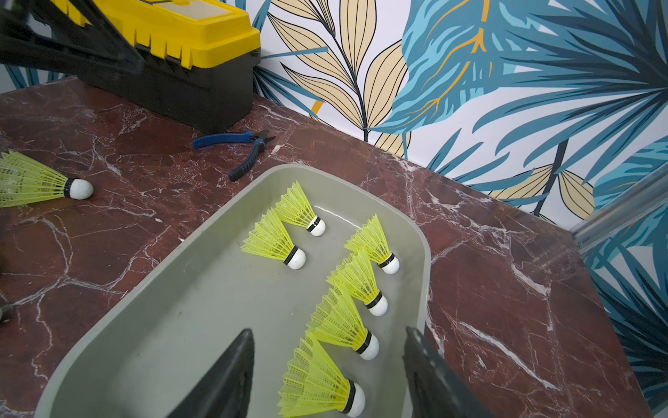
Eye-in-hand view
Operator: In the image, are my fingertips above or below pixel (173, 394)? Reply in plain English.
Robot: The fingertips appear above pixel (173, 394) in the image.
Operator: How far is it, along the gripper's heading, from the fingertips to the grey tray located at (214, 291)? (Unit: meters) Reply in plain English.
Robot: 0.15 m.
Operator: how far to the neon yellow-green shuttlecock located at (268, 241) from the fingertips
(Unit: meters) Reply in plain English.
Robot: Roughly 0.22 m.
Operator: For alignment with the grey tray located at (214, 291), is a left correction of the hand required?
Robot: Yep
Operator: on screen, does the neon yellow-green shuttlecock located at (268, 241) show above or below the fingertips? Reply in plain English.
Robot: The neon yellow-green shuttlecock located at (268, 241) appears above the fingertips in the photo.
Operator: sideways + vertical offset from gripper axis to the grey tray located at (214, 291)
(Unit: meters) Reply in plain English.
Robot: The in-plane displacement from the gripper axis to the grey tray located at (214, 291) amounts to 0.14 m to the left and 0.12 m down.
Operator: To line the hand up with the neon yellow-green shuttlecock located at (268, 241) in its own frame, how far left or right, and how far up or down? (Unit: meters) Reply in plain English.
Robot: Move 0.08 m to the left and 0.08 m down.
